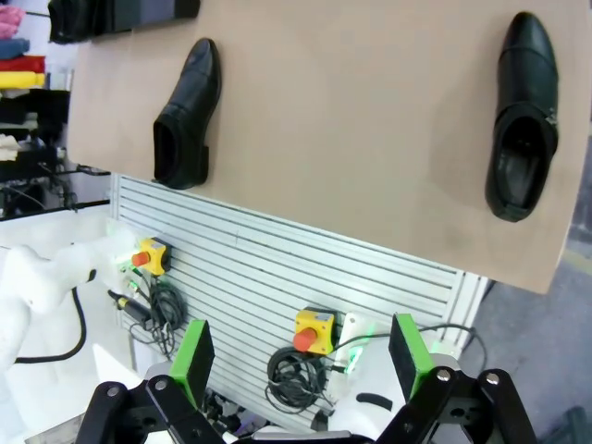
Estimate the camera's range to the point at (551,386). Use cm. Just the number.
107.4
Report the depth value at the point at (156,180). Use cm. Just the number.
54.7
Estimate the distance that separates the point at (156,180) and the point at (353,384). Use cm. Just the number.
47.8
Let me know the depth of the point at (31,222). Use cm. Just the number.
89.5
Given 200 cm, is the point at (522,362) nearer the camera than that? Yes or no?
Yes.
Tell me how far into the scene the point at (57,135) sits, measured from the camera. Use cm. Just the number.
253.2
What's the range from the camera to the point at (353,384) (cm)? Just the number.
50.5
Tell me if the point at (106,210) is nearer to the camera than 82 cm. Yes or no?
No.
